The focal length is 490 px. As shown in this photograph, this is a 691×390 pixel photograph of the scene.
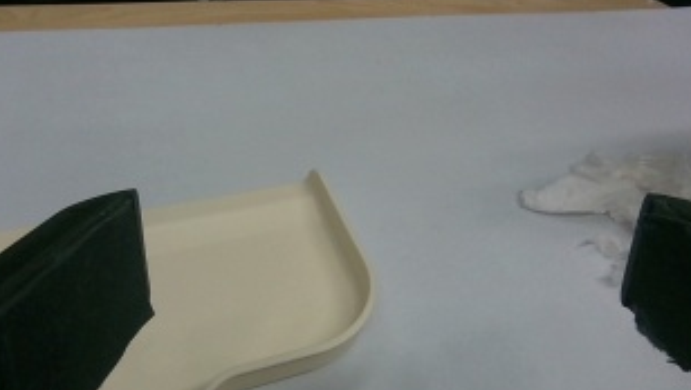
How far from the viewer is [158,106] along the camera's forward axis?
29.6 centimetres

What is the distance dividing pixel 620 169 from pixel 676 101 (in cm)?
14.7

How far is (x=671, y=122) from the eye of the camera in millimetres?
364

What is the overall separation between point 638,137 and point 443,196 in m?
0.173

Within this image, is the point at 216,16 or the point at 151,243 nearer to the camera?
the point at 151,243

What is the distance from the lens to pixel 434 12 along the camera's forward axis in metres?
0.522

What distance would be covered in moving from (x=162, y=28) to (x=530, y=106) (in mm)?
285

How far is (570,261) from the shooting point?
0.243 meters

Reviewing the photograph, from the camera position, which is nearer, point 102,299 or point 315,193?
point 102,299

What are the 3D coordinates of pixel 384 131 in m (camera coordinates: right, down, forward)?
(0.025, -0.040, 0.308)

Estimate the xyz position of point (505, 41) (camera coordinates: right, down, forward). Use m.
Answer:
(0.144, -0.138, 0.437)

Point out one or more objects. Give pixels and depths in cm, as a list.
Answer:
- dustpan (245, 292): 20.6 cm
- scraps (649, 182): 28.5 cm

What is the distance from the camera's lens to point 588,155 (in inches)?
12.25

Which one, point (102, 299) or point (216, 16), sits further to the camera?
point (216, 16)

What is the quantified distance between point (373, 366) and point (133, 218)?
0.440 feet

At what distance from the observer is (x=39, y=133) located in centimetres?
26.5

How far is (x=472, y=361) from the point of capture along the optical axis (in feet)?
0.640

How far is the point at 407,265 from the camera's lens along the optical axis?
0.228 metres
